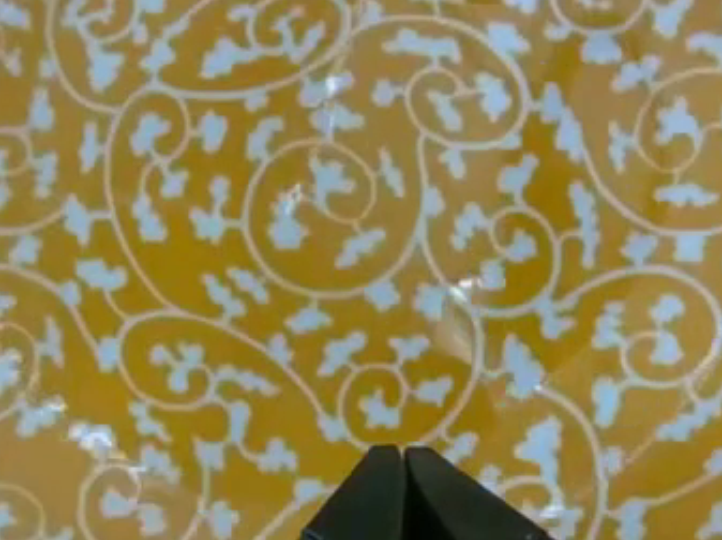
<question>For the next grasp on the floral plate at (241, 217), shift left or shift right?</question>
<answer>left</answer>
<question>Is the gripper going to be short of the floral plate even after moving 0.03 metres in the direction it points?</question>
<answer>yes</answer>
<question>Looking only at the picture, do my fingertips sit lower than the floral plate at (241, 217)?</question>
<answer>yes</answer>
